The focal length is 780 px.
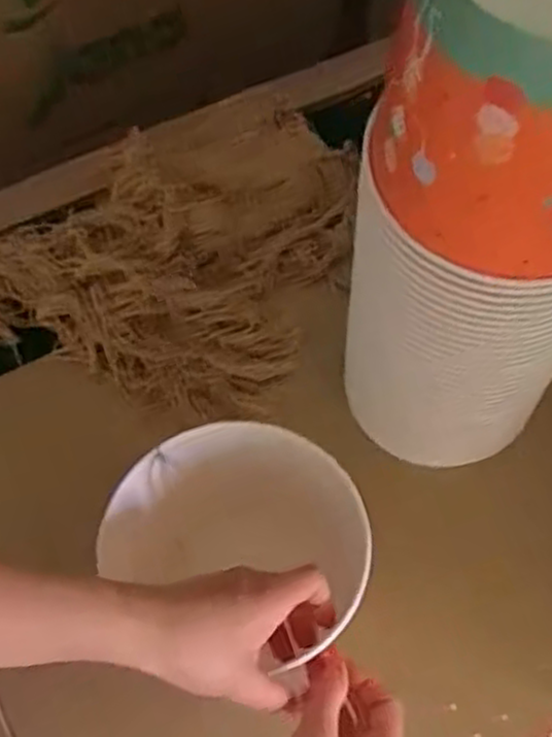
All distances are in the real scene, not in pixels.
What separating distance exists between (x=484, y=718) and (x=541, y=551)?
0.140 m

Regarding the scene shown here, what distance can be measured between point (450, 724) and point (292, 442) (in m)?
0.244

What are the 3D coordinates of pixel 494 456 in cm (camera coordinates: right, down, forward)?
(18.2, 7.3, 62.3)

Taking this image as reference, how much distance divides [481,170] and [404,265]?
0.515ft

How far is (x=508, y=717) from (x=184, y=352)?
15.24 inches

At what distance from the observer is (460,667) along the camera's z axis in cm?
55.8

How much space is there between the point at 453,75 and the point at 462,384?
264mm

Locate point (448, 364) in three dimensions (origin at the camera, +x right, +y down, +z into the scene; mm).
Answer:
(125, -1, 551)

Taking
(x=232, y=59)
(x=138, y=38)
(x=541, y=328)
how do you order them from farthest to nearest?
(x=232, y=59) > (x=138, y=38) > (x=541, y=328)

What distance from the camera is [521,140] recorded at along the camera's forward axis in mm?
336

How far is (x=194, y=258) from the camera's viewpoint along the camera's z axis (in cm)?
71.9

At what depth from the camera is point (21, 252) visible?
0.712 m

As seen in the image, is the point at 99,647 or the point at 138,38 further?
the point at 138,38

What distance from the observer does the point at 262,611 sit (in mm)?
403

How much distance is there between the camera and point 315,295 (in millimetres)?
706

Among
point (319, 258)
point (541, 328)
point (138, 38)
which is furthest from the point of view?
point (138, 38)

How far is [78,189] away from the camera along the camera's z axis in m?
0.769

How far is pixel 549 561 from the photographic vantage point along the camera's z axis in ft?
1.936

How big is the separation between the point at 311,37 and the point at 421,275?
696 mm

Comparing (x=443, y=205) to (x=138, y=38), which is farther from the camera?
(x=138, y=38)

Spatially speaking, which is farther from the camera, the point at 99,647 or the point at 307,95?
the point at 307,95

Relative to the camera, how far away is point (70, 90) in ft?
3.295

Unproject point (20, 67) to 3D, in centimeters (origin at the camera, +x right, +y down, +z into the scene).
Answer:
(-30.1, -35.4, 100.6)
